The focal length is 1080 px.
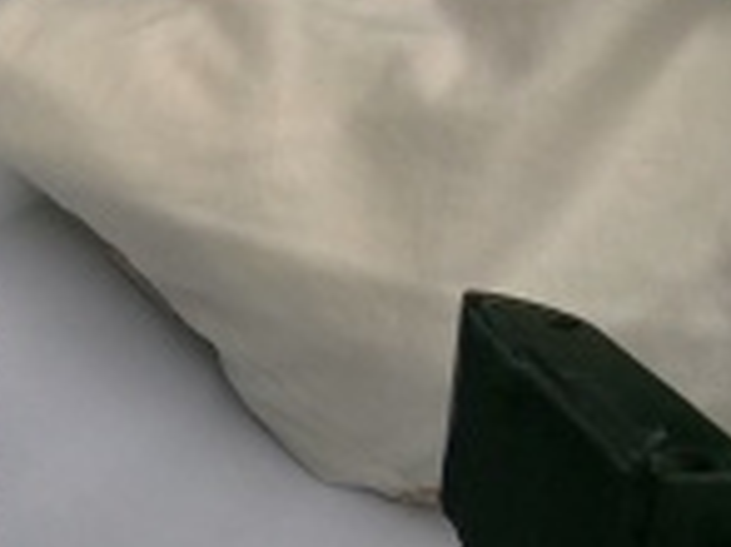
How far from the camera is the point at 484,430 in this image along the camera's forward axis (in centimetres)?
10.0

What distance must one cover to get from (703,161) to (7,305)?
12.3cm

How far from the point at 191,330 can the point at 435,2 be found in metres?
0.074

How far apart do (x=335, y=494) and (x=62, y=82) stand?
9.0 cm

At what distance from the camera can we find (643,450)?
3.25 inches

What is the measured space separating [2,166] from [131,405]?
6.3cm

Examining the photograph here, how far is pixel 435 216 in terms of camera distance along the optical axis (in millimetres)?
182

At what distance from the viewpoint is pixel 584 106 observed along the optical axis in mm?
190

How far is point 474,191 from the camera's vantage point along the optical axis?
0.601 ft

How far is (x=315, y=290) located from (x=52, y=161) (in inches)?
2.08

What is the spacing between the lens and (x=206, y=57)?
0.188 m

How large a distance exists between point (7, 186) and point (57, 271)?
2.4 cm

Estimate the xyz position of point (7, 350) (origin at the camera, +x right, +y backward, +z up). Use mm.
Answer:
(-65, -188, -14)

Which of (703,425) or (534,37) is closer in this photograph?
(703,425)

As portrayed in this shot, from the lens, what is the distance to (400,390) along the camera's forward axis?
0.182 meters

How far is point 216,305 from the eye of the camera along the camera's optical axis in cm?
18.5

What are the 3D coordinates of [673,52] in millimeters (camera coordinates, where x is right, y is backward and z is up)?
(49, -197, 36)

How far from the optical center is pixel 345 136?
0.605 ft

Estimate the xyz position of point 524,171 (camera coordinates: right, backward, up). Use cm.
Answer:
(2.4, -18.5, 1.6)

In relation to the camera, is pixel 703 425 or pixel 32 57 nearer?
pixel 703 425
